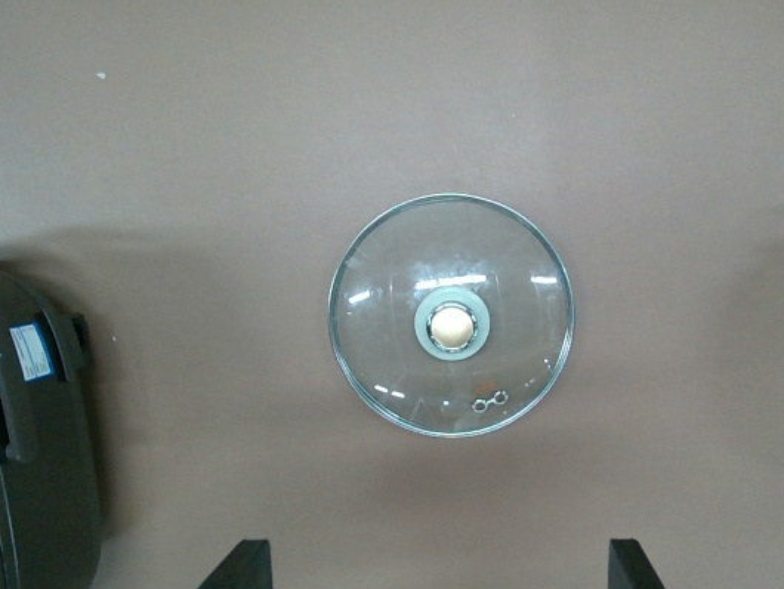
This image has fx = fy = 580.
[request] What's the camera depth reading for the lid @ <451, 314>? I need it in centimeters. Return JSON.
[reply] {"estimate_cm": 50.2}
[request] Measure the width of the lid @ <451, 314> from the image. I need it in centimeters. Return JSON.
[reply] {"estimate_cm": 23.6}
